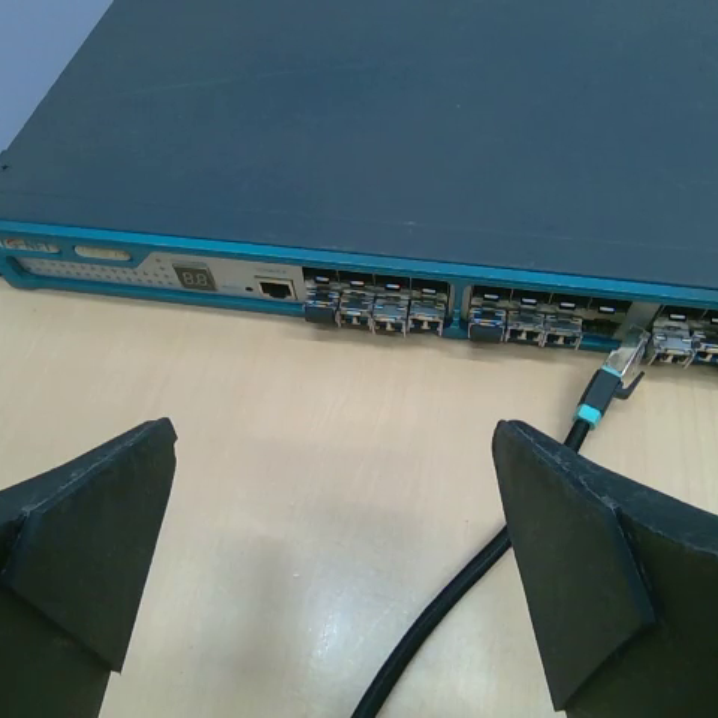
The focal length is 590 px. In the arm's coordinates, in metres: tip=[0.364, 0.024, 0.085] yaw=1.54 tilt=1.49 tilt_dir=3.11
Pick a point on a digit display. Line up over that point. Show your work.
Digit display: at (192, 278)
Going straight down, the gripper lands at: (356, 525)
Offset right in the image ≈ -0.067 m
Offset up in the image ≈ 0.100 m
Image right, in the arm's axes = (cos(yaw), sin(yaw)) = (cos(1.54), sin(1.54)) = (0.031, 1.000)
Image up, in the arm's axes = (-sin(yaw), cos(yaw)) = (-1.000, 0.031)
Move = offset right × image right + offset up × image up = -0.067 × (0.031, 1.000) + 0.100 × (-1.000, 0.031) = (-0.102, -0.064) m
Goal = tip + move = (0.364, 0.024) + (-0.102, -0.064) = (0.262, -0.040) m
Length of the move = √((-0.102)² + (-0.064)²) = 0.120 m
Already lined up (within 0.02 m)? 0.120 ≥ 0.02, so no
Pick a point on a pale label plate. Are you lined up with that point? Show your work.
Pale label plate: at (99, 255)
Going straight down, the gripper lands at: (356, 525)
Offset right in the image ≈ -0.103 m
Offset up in the image ≈ 0.105 m
Image right, in the arm's axes = (cos(yaw), sin(yaw)) = (cos(1.54), sin(1.54)) = (0.031, 1.000)
Image up, in the arm's axes = (-sin(yaw), cos(yaw)) = (-1.000, 0.031)
Move = offset right × image right + offset up × image up = -0.103 × (0.031, 1.000) + 0.105 × (-1.000, 0.031) = (-0.108, -0.100) m
Goal = tip + move = (0.364, 0.024) + (-0.108, -0.100) = (0.256, -0.076) m
Length of the move = √((-0.108)² + (-0.100)²) = 0.147 m
Lined up (within 0.02 m)? 0.147 ≥ 0.02, so no
